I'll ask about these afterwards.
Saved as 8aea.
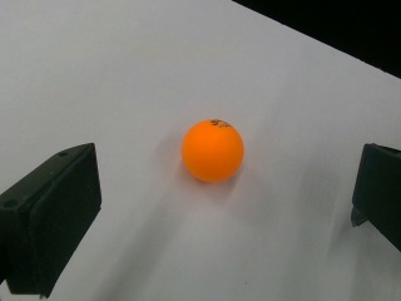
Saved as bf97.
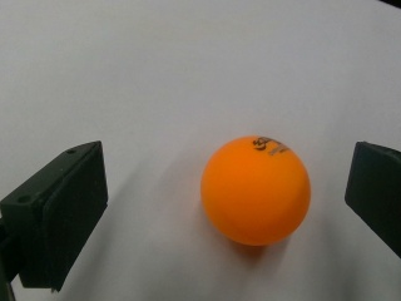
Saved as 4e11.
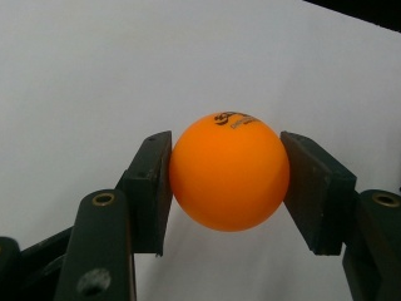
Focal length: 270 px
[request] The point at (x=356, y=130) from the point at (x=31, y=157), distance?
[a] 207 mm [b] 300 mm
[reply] [a] 207 mm
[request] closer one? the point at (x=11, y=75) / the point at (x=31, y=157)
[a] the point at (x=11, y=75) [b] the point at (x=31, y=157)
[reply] [b] the point at (x=31, y=157)
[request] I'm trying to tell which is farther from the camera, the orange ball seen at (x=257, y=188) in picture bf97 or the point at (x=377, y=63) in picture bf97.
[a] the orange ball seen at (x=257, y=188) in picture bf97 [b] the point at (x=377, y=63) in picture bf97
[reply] [b] the point at (x=377, y=63) in picture bf97
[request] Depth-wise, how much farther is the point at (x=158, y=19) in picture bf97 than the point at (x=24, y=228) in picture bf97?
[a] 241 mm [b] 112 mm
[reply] [b] 112 mm
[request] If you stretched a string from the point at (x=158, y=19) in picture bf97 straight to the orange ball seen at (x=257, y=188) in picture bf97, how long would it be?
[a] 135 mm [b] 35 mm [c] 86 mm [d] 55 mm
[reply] [a] 135 mm
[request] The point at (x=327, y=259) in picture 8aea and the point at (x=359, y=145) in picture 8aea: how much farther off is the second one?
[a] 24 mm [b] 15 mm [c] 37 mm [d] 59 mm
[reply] [d] 59 mm
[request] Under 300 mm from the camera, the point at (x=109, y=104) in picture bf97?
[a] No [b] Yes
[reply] [b] Yes
